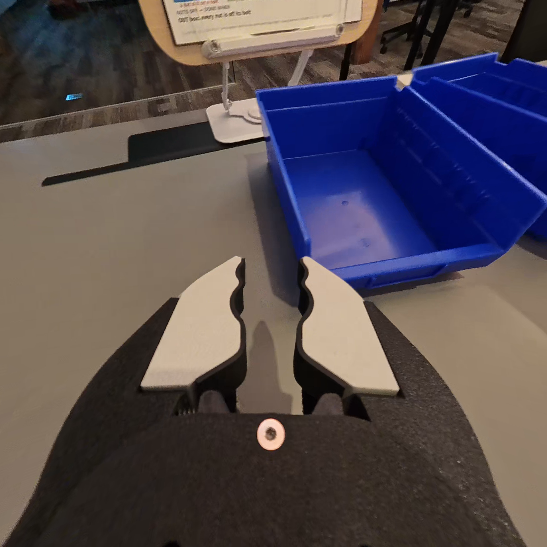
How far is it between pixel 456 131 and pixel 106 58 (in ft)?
14.091

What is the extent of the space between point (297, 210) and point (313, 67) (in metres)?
3.215

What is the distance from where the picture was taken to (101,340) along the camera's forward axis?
0.791ft

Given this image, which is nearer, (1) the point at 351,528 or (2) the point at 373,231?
(1) the point at 351,528

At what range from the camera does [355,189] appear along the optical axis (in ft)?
1.180

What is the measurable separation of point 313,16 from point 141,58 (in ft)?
12.480

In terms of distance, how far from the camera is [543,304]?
25.5 centimetres

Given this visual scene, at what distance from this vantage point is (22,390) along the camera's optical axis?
0.217 m

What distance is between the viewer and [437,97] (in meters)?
0.320

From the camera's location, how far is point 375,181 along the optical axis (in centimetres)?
36.8

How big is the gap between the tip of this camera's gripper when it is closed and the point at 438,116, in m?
0.300

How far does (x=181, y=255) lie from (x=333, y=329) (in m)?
0.264

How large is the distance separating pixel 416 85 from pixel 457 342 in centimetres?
35.9

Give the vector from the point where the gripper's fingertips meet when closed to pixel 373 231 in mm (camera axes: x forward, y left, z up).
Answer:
(170, -138, 50)

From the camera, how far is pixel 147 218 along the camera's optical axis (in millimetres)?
336

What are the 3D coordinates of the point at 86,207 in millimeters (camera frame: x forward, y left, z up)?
(350, 286, 101)

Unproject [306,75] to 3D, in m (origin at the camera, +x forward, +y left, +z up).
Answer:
(2.387, -0.348, 2.055)

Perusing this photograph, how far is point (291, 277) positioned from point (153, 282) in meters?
0.167

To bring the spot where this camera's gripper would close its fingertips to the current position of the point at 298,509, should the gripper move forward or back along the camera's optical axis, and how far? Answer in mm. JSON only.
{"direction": "back", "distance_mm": 105}

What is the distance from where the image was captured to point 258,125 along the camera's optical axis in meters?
0.465

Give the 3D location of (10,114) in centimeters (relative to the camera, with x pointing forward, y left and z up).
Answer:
(214.5, 245.4, 148.7)

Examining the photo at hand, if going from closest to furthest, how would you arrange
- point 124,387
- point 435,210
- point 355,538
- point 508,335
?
point 355,538 < point 124,387 < point 508,335 < point 435,210

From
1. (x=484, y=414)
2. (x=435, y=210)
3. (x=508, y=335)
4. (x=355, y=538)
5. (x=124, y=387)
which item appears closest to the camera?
(x=355, y=538)

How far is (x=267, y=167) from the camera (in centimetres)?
39.6

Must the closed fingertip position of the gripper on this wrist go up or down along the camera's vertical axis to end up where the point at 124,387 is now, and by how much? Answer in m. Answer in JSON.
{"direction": "down", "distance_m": 0.038}

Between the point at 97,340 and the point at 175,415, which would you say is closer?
the point at 175,415
